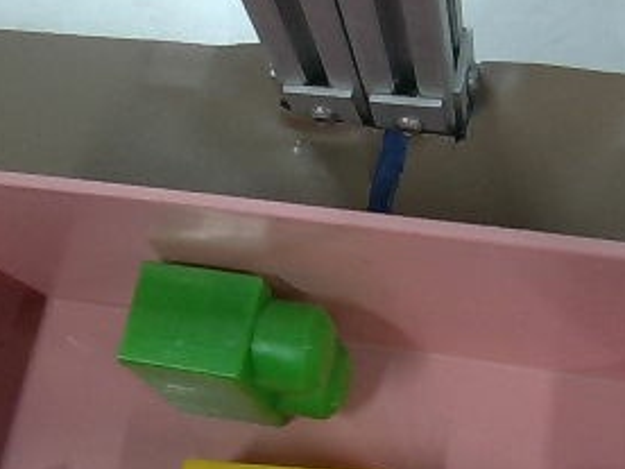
If I'm looking through this camera, how far away is the surface at (x=503, y=232)?
Depth: 25.6 centimeters.
distance camera the surface at (x=497, y=372)
It's 34.5 centimeters away.
Give the depth of the surface at (x=621, y=300) relative to the camera.
Around 27.3 centimeters.
What distance is the surface at (x=93, y=191) from the camera at?
Estimated at 28.0 centimeters.
Estimate how far the surface at (x=621, y=300) lies from the surface at (x=501, y=200) in the physical scene.
Just about 9.7 centimeters.
Measure the surface at (x=293, y=209) to the surface at (x=594, y=336), straight line.
Best guess: 9.9 centimeters.
the camera and the surface at (x=293, y=209) more than 20 centimeters apart? Return a boolean.
true
